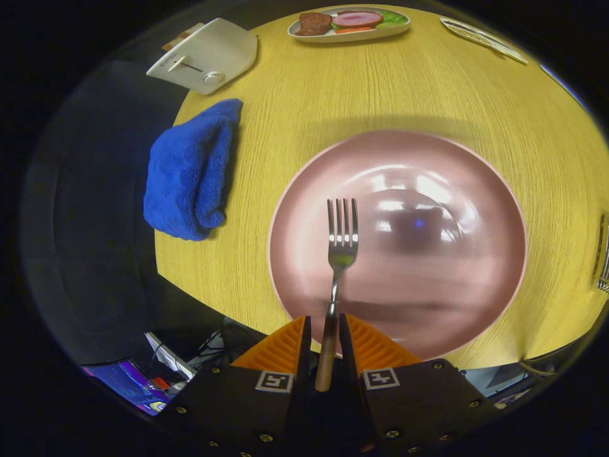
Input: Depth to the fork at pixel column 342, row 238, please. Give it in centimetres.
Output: 16.4 cm
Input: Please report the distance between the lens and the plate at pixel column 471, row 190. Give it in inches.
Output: 4.4 in
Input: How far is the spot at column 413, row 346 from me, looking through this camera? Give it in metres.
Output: 0.125 m
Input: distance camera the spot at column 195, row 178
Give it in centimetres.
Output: 18.9 cm
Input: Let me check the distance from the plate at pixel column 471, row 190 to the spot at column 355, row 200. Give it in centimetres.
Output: 9.2 cm
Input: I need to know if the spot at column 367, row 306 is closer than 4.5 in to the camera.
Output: No
